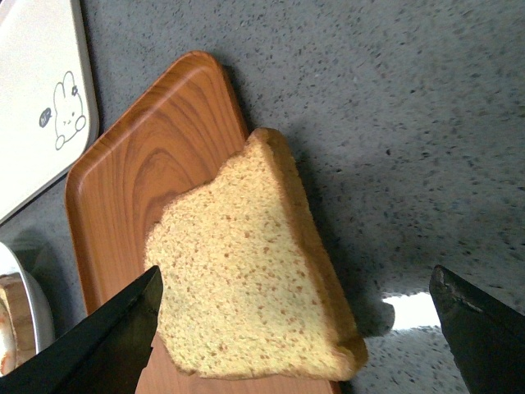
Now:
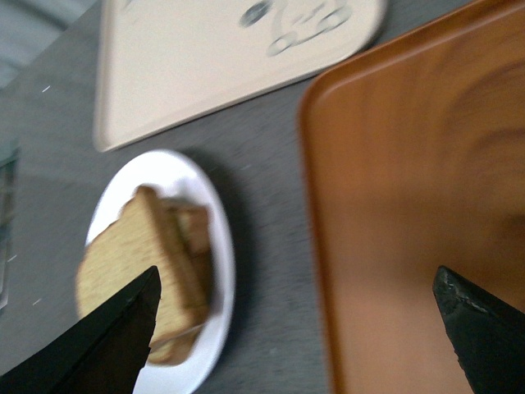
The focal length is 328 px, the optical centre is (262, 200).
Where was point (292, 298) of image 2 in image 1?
hidden
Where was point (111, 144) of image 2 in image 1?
out of view
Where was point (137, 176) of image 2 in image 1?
out of view
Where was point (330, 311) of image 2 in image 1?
hidden
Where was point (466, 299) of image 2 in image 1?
on the gripper
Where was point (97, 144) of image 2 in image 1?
out of view
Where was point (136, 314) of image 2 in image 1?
on the gripper
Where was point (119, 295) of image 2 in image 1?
on the gripper
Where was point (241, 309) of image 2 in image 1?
hidden
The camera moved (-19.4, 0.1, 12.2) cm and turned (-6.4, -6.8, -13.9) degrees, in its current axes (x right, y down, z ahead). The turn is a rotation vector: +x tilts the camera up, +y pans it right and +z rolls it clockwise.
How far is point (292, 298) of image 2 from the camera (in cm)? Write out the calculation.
Match in image 1: hidden, so can't triangulate
Depth by eye ≈ 23.3 cm
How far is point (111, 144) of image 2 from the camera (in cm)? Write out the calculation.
Match in image 1: out of view, so can't triangulate
Depth by eye ≈ 43.3 cm
